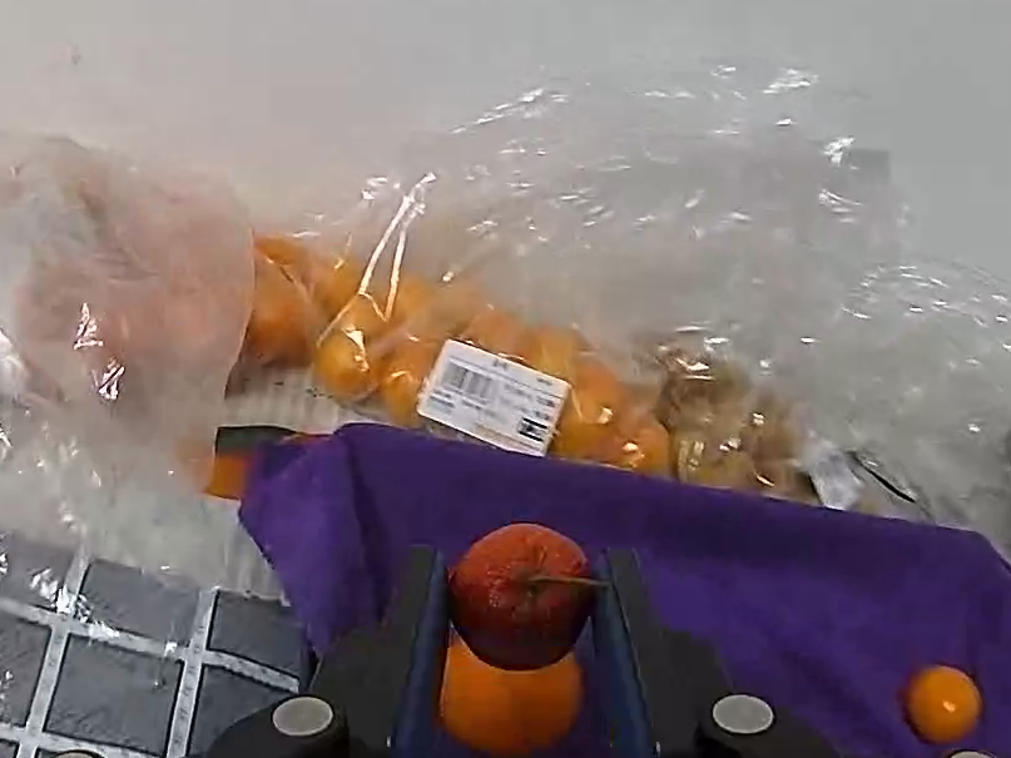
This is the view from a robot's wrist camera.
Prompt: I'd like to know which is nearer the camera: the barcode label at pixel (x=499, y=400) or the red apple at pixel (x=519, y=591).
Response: red apple

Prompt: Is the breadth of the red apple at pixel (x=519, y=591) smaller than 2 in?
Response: yes

